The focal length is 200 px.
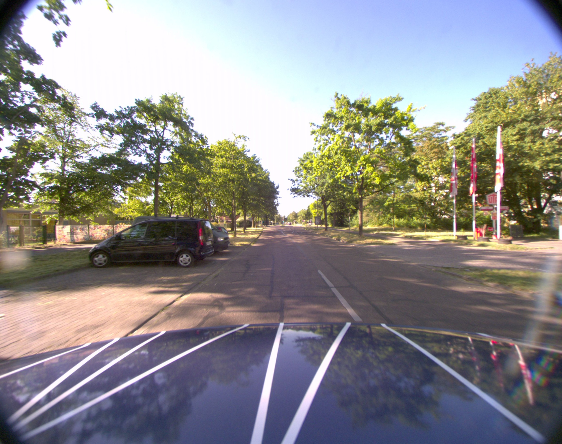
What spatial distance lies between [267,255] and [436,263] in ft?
25.4

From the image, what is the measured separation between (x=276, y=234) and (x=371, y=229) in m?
19.7

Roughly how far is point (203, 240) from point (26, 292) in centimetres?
441

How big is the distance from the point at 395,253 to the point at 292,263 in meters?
7.13

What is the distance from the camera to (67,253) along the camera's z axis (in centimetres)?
1163

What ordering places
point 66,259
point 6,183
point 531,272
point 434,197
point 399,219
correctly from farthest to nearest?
point 399,219 > point 434,197 > point 6,183 > point 66,259 > point 531,272

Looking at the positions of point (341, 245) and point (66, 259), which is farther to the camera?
point (341, 245)

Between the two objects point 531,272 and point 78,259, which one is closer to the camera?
point 531,272

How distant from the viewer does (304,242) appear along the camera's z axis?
17673 mm

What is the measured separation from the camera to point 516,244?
42.6 feet

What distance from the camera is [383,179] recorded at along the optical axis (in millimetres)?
14803

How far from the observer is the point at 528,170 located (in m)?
12.8

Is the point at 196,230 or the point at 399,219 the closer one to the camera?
the point at 196,230

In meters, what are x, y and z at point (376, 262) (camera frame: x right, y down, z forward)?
(4.47, 1.80, 9.34)

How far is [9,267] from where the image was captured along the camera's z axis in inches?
291

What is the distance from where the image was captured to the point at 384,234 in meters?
24.9

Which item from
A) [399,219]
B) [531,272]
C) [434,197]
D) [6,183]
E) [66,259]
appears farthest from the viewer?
[399,219]

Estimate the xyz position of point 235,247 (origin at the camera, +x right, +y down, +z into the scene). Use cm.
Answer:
(-328, 165, 1392)

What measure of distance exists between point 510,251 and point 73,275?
19594mm

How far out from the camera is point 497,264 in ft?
26.3

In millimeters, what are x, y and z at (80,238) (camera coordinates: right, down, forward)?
(-17253, 1236, 16899)

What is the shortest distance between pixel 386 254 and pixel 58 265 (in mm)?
15394

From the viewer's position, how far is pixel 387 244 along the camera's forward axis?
1532 centimetres
